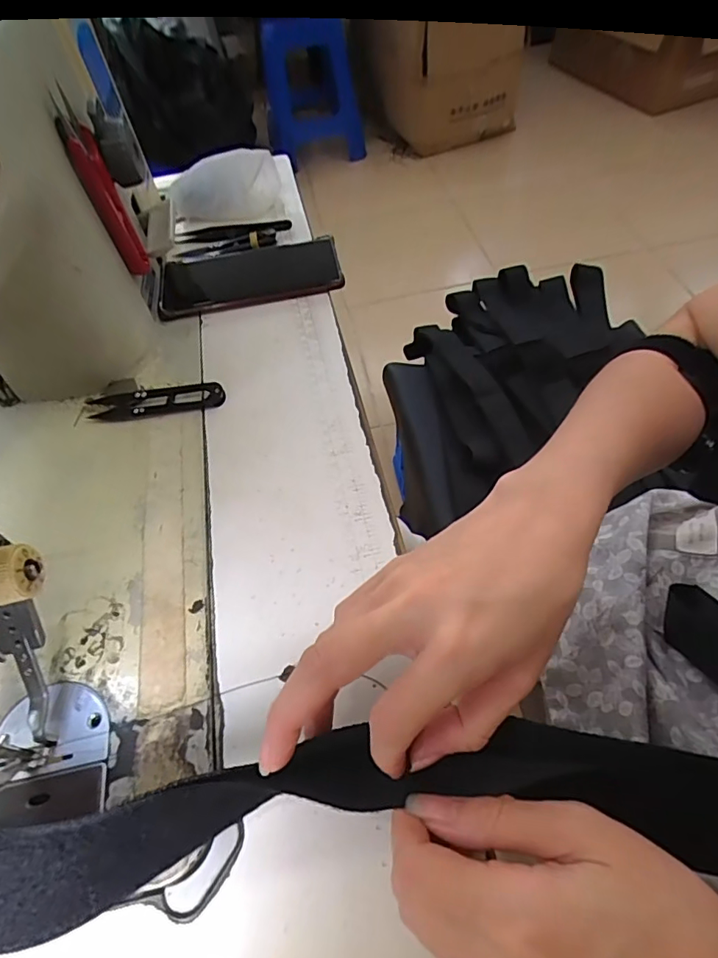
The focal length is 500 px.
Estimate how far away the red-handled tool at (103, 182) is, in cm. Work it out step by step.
Opposite edges: (57, 83), (145, 276)
Actual size parallel to the image plane ≈ 14.8 cm
Size in pixels = √((145 − 57)² + (276 − 83)²) = 212 px
Depth = focal length × actual size ÷ size in pixels = 500 × 14.8 ÷ 212 = 34.9 cm
